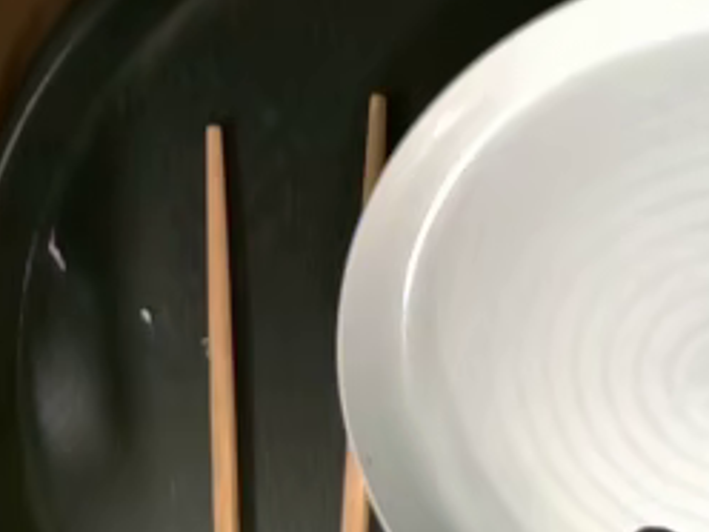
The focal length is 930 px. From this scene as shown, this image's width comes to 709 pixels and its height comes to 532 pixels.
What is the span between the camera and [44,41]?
0.849 feet

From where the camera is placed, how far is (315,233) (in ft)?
0.845

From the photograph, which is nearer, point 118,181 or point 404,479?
point 404,479

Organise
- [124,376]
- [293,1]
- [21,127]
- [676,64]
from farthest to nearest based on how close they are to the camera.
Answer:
[124,376] > [21,127] > [293,1] > [676,64]

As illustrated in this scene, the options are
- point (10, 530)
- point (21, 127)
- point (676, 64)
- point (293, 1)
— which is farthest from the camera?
point (10, 530)

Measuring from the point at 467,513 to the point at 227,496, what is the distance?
7.6cm

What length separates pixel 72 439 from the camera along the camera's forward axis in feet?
1.031

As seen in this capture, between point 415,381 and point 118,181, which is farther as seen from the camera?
point 118,181

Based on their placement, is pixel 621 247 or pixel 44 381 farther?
pixel 44 381

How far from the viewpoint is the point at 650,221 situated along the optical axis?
8.77 inches

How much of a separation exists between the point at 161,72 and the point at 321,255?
7.1 centimetres

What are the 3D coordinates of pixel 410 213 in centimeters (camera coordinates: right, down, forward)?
(1.3, -1.3, 23.3)

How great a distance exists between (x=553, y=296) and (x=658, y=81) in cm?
5.6

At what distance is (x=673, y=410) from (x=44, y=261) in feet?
0.633

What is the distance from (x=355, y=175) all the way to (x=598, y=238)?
6.4 cm

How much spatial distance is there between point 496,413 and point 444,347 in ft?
0.070

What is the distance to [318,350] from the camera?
266 mm

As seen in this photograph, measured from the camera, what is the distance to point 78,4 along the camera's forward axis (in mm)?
250

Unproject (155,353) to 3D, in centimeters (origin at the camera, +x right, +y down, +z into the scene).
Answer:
(-6.3, 2.8, 29.0)

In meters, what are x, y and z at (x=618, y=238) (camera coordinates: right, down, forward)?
(0.061, -0.007, 0.226)

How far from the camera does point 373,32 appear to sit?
0.237 m

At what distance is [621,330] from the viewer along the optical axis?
0.759ft

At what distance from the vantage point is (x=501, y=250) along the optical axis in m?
0.237
